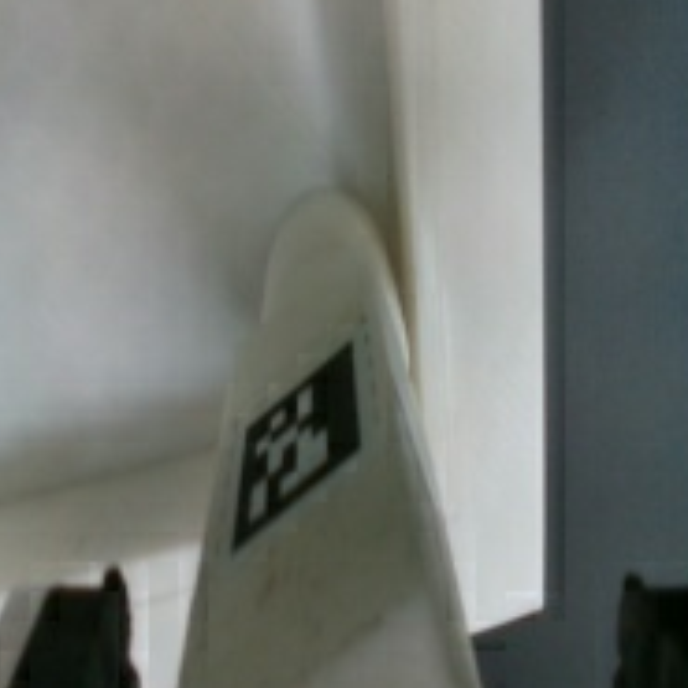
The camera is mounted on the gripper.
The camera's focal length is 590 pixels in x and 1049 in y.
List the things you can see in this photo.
white tapered piece, black-and-white square marker, pale panels, dark gripper tips
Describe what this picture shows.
A blurry close-up shows a white tapered piece with a rounded end and a black-and-white square marker on it, beside a pale edge and a dark grey-blue area, with dark gripper tips at the bottom corners.
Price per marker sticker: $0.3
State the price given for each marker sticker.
$0.3
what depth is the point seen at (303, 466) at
85 mm
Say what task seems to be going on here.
A gripper seems to be lined up with a white piece that has a marker on it, perhaps to grasp or place it.
